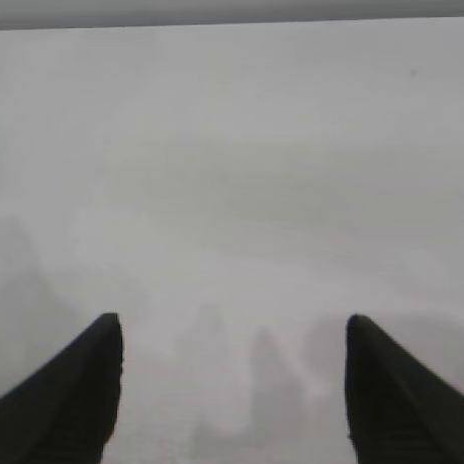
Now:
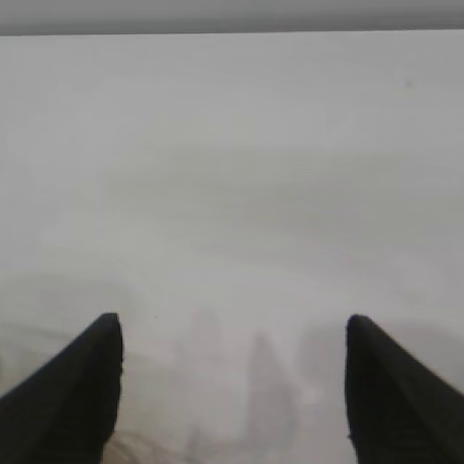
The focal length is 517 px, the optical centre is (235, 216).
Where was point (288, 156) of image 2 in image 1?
[289, 150]
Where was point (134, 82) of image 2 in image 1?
[134, 79]
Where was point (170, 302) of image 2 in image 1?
[172, 299]
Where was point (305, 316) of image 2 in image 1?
[308, 311]
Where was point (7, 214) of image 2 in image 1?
[9, 213]
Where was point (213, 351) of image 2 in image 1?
[216, 347]
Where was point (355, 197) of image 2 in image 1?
[357, 191]
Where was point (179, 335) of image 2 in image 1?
[182, 331]
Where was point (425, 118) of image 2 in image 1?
[427, 111]
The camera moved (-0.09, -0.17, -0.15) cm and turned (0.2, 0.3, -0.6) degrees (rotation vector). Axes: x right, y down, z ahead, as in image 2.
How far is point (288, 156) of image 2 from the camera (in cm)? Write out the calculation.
In image 1: (289, 150)
Lens distortion: small
Without the rotation = (289, 150) rotated by (-0.2, -0.3, 0.6) degrees = (287, 152)
Shift in y = 152 − 156 = -4 px, too small to triangulate
Estimated depth ≈ 33.2 cm
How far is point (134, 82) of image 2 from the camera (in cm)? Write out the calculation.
In image 1: (134, 79)
Lens distortion: small
Without the rotation = (134, 79) rotated by (-0.2, -0.3, 0.6) degrees = (133, 80)
Shift in y = 80 − 82 = -2 px, too small to triangulate
Estimated depth ≈ 40.3 cm
